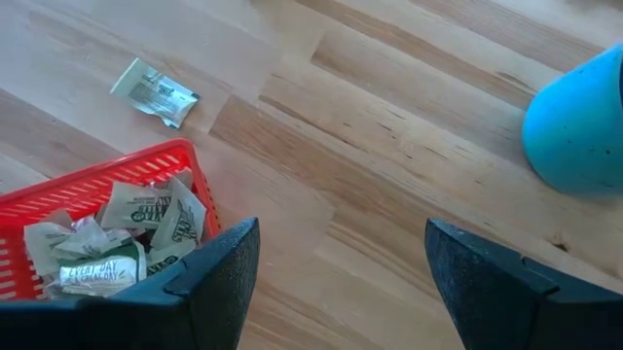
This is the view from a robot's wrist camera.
In image coordinates, must the red basket at (76, 192) move up or down to reach the green packet at (100, 276)? Format: JSON
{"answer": "down"}
Give the horizontal direction the green packet at (100, 276) has to move in to be centred in the image. Format: JSON
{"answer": "right"}
From the camera's view, to reach the red basket at (76, 192), which way must the pale packet at (180, 227) travel horizontally? Format: JSON
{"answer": "left"}
i'm wondering: would 4 cm forward take the fingertips past the pale packet at (180, 227)? Format: JSON
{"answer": false}
